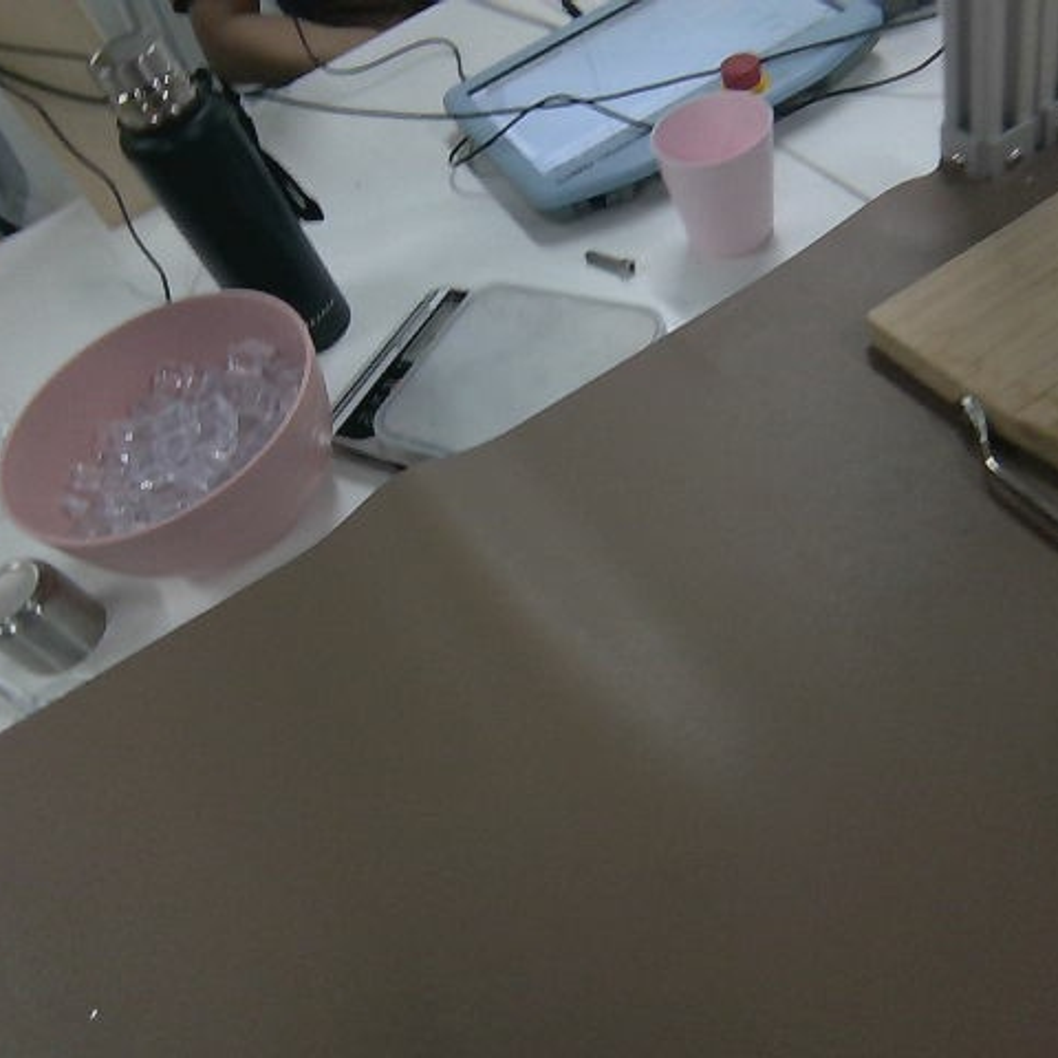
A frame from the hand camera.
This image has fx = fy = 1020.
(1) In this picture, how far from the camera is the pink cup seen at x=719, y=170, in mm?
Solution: around 558 mm
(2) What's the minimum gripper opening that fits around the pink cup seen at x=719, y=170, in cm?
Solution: around 6.2 cm
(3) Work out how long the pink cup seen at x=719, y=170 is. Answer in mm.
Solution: around 98 mm
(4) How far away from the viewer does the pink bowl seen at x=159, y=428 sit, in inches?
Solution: around 22.7 in
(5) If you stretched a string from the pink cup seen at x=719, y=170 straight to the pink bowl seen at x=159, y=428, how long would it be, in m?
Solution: around 0.343 m
